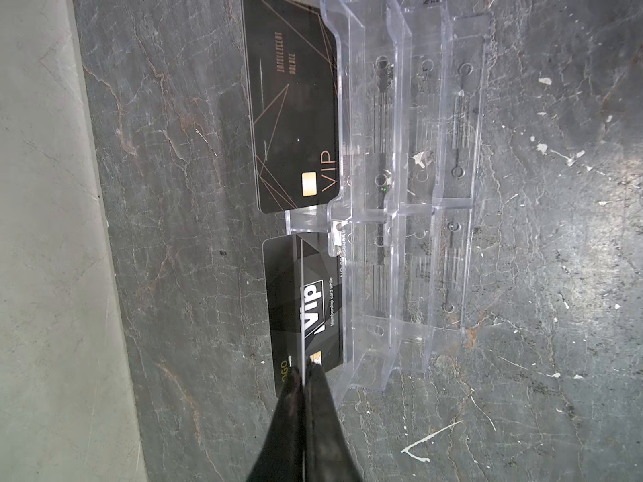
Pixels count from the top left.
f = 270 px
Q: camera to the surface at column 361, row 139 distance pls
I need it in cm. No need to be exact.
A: 21 centimetres
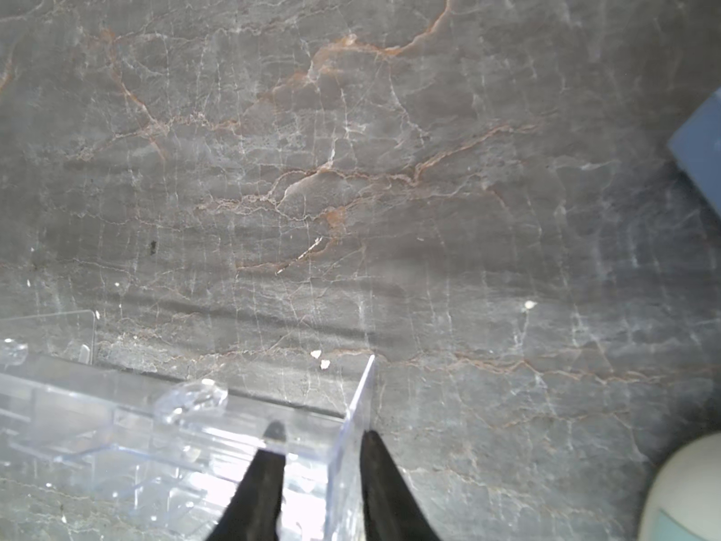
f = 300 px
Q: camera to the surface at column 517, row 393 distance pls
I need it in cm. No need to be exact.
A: 16 centimetres
